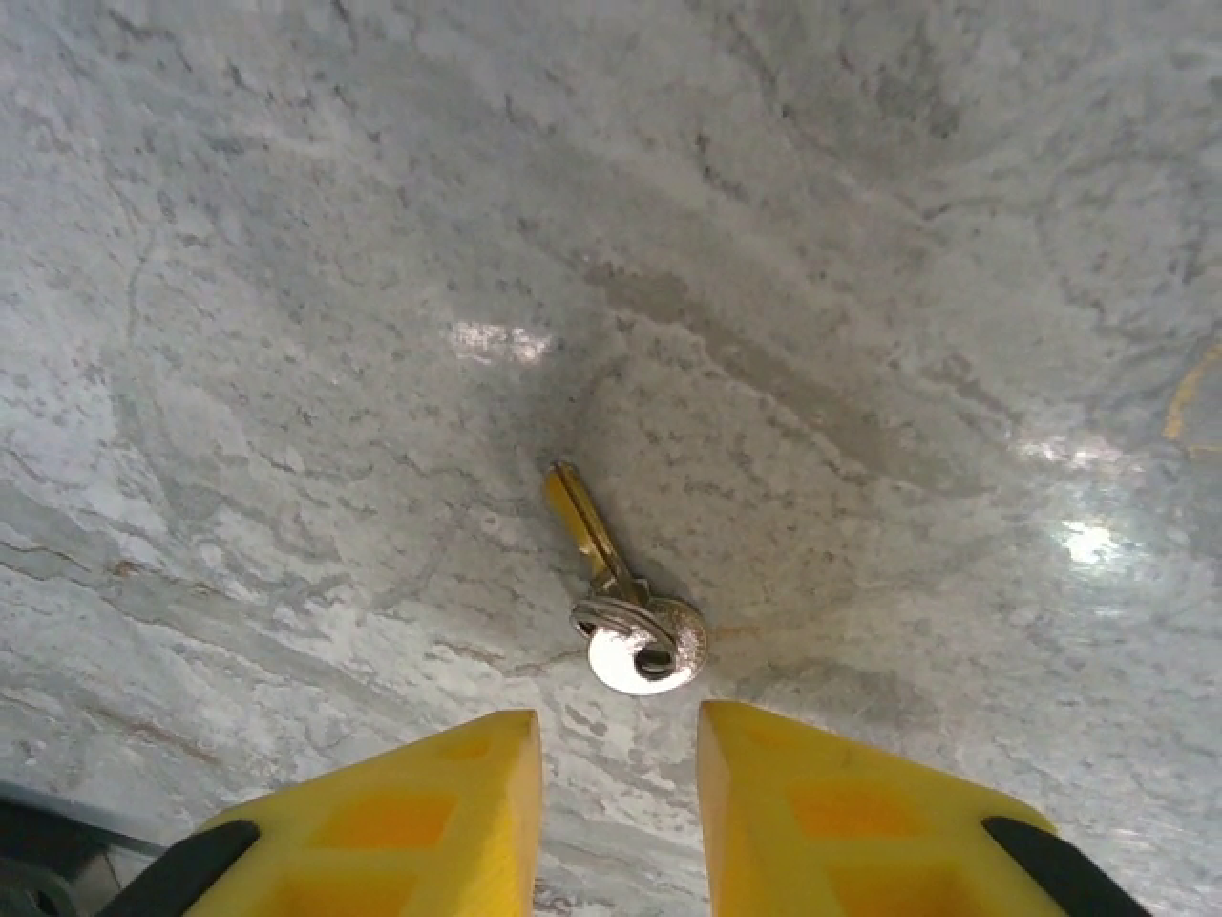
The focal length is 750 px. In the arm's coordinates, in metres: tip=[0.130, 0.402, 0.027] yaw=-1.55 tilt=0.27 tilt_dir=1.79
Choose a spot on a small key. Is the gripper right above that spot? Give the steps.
Small key: pixel (631, 608)
Where the gripper would land: (636, 696)
Error right in the picture ~ -0.001 m
Error up in the picture ~ 0.015 m
Picture right, in the arm's axes = (cos(yaw), sin(yaw)) = (cos(-1.55), sin(-1.55)) = (0.021, -1.000)
Picture up, in the arm's axes = (-sin(yaw), cos(yaw)) = (1.000, 0.021)
Move = error right * picture right + error up * picture up = -0.001 * (0.021, -1.000) + 0.015 * (1.000, 0.021) = (0.015, 0.001) m
Target = tip + move = (0.130, 0.402) + (0.015, 0.001) = (0.145, 0.403) m
Length of the move = sqrt(0.015**2 + 0.001**2) = 0.015 m
Lined up (within 0.02 m)? 0.015 < 0.02, so yes
